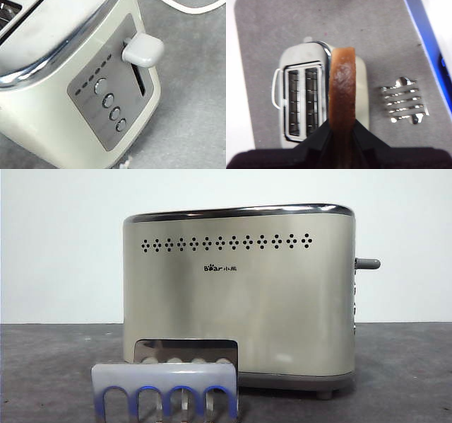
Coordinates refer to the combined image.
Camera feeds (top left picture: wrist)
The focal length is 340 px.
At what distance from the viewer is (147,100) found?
346 mm

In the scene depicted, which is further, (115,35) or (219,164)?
(219,164)

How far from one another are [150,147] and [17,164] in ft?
0.519

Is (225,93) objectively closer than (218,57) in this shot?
Yes

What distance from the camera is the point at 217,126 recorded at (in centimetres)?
35.8

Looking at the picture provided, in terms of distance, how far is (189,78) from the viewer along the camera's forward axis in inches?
15.95

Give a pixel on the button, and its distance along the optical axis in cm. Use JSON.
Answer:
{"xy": [101, 87], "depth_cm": 27.2}

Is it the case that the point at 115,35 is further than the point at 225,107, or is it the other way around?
the point at 225,107

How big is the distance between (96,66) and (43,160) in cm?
18.0

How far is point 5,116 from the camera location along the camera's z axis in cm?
28.0

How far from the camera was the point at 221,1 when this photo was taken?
461 millimetres

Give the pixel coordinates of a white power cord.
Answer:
(197, 10)

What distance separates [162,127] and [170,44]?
0.123 metres

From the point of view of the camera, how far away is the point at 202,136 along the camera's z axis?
0.355 m

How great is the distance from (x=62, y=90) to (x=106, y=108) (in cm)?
5.7

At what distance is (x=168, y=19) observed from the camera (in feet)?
1.552

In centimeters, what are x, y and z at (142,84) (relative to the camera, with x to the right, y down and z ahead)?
(2.8, 0.0, 32.4)

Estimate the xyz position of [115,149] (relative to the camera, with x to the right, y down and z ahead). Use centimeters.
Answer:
(0.2, 6.4, 32.9)

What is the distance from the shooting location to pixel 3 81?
227mm
